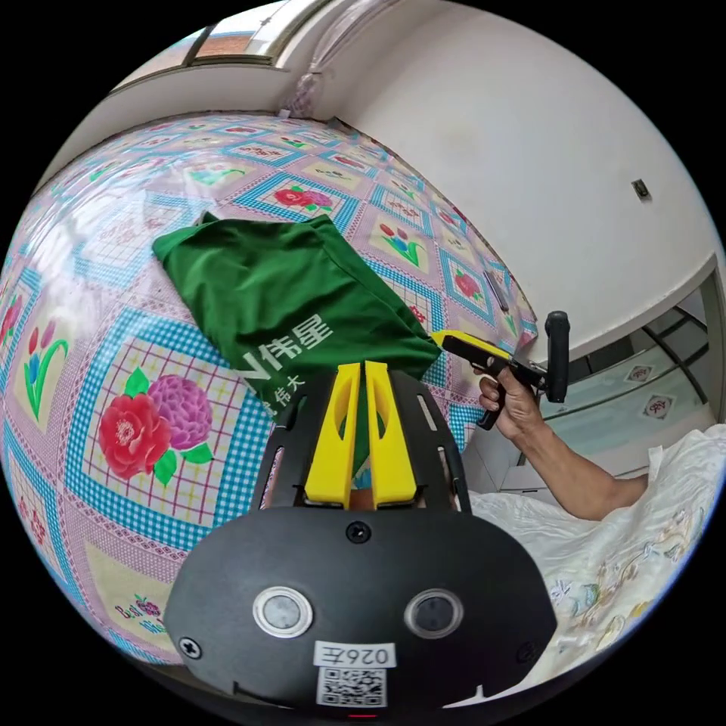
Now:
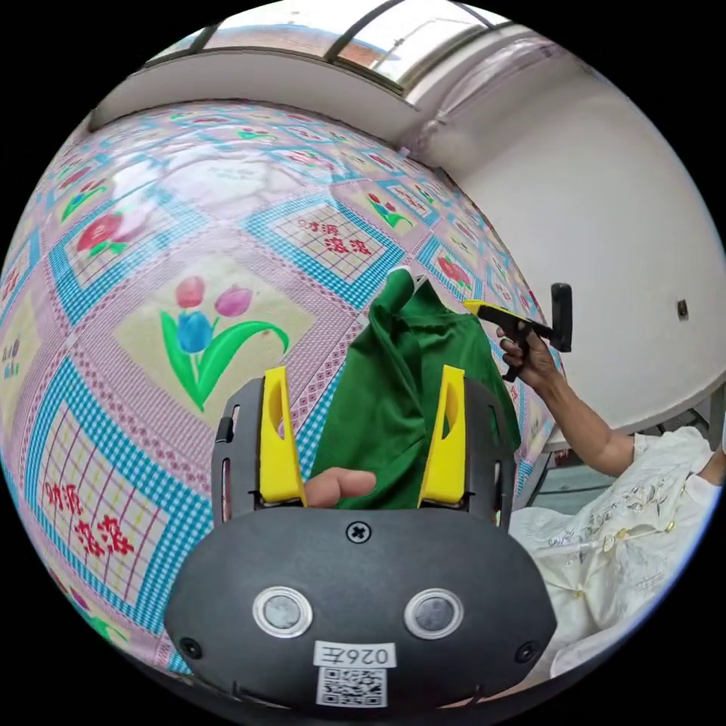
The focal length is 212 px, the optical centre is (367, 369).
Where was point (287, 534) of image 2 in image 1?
on the gripper
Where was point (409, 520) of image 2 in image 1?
on the gripper
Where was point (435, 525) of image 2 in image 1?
on the gripper
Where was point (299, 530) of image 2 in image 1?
on the gripper
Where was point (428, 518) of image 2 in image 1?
on the gripper
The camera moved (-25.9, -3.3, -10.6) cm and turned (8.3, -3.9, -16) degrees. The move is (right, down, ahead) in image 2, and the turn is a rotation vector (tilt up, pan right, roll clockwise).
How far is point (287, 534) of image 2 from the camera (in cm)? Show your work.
In image 1: it moves with the camera, so can't triangulate
Estimated depth ≈ 4.4 cm
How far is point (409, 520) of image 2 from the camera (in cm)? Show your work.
In image 1: it moves with the camera, so can't triangulate
Estimated depth ≈ 4.8 cm
